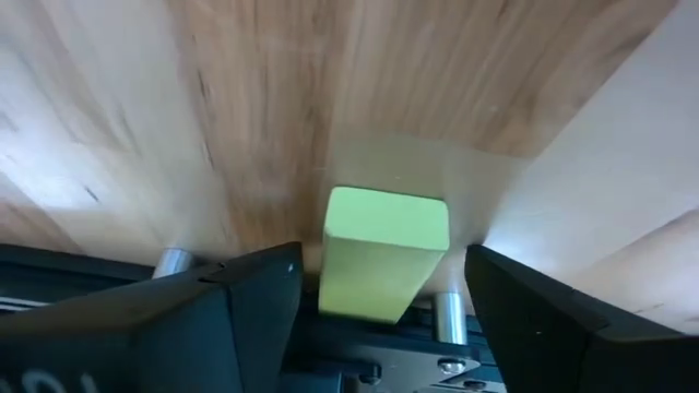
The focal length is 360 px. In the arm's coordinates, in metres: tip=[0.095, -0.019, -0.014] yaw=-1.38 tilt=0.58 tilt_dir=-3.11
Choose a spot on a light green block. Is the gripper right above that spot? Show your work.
Light green block: at (384, 253)
Going straight down, the gripper lands at: (385, 262)
Error right in the picture ~ -0.001 m
Error up in the picture ~ 0.019 m
Picture right, in the arm's axes = (cos(yaw), sin(yaw)) = (cos(-1.38), sin(-1.38)) = (0.190, -0.982)
Picture up, in the arm's axes = (-sin(yaw), cos(yaw)) = (0.982, 0.190)
Move = error right * picture right + error up * picture up = -0.001 * (0.190, -0.982) + 0.019 * (0.982, 0.190) = (0.018, 0.005) m
Target = tip + move = (0.095, -0.019) + (0.018, 0.005) = (0.113, -0.014) m
Distance to move = sqrt(0.018**2 + 0.005**2) = 0.019 m
Lined up (within 0.02 m)? 0.019 < 0.02, so yes
